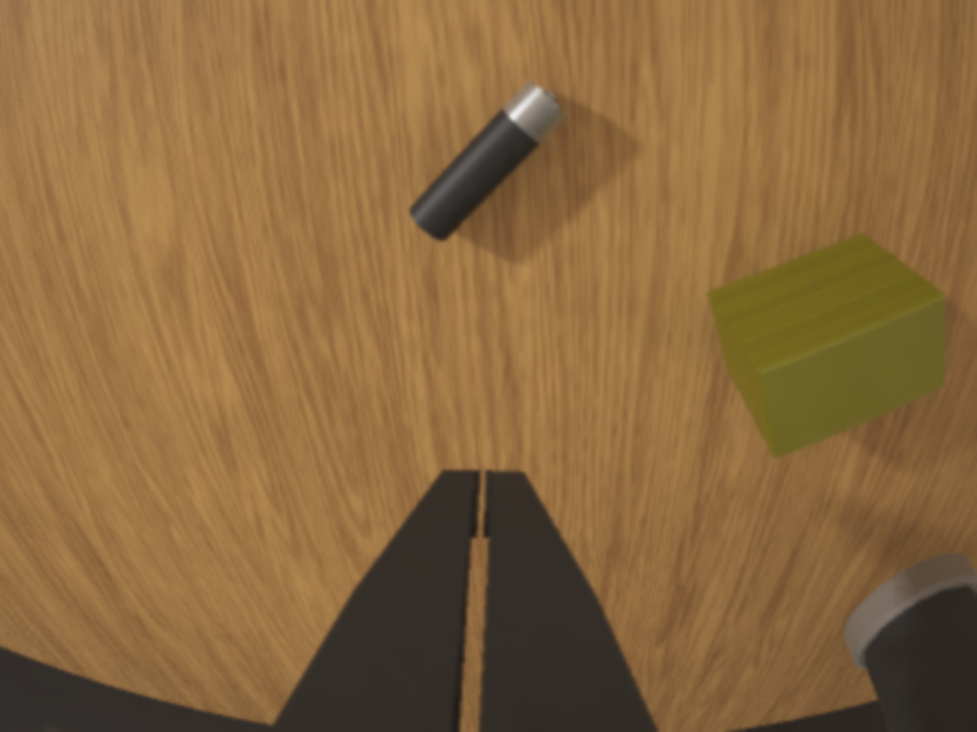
The approach depth from the fingertips to the battery is about 2 in.
For a straight-on approach to the block, shift the end effector 3 in right and 1 in up.
Compared with the jaws, the spot at pixel <199, 256> is off to the left.
Your fingertips get to the spot at pixel <808, 56> if you move the hand 4 in right, 4 in up and 3 in forward.
The approach-axis offset between the TCP and the spot at pixel <199, 256> is 3 in.
From where the picture was taken, the block is about 5 in away.
